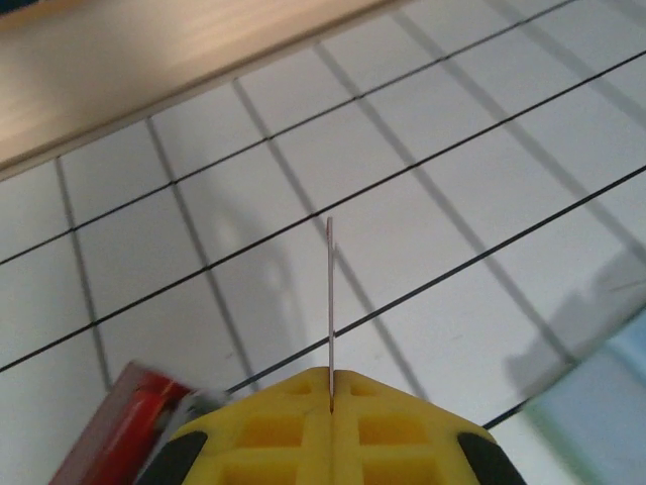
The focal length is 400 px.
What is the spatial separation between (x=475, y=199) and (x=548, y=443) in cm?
18.3

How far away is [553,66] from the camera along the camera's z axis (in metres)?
0.390

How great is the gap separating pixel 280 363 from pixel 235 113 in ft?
0.839

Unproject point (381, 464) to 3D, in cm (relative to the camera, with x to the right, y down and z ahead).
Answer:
(0.9, 3.2, 5.8)

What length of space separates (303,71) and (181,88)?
136 mm

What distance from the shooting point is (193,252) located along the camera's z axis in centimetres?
33.9

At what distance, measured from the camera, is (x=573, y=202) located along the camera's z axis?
1.056ft

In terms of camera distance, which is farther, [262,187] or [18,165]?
[18,165]

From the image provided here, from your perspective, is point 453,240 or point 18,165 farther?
point 18,165

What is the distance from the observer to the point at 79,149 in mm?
409

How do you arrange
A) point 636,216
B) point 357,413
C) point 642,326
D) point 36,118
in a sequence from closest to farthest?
point 357,413 → point 642,326 → point 636,216 → point 36,118

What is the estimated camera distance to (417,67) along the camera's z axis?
0.409m

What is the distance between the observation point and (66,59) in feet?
1.228

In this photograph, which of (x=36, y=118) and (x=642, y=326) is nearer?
(x=642, y=326)

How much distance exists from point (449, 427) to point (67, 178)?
0.437 metres

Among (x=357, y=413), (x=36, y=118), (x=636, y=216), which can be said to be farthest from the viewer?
(x=36, y=118)

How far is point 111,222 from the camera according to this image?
1.189 ft

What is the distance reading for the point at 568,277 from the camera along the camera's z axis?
0.295 m

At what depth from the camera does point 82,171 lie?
39.5 cm

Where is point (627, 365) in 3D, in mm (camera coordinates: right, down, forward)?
(200, 79, 258)

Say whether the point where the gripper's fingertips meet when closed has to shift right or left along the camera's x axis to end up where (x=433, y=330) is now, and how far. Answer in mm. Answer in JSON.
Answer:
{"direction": "right", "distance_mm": 80}

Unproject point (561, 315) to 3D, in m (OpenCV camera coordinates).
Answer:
(0.172, 0.051, 0.283)

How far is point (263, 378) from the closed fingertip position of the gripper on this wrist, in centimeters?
20.6

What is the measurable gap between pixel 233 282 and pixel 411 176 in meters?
0.177

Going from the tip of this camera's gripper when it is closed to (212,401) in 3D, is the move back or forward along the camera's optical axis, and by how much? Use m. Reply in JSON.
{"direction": "forward", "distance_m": 0.133}

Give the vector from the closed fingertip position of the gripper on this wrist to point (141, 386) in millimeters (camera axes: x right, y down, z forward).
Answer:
(-98, 42, 121)

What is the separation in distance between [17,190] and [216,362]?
0.925 feet
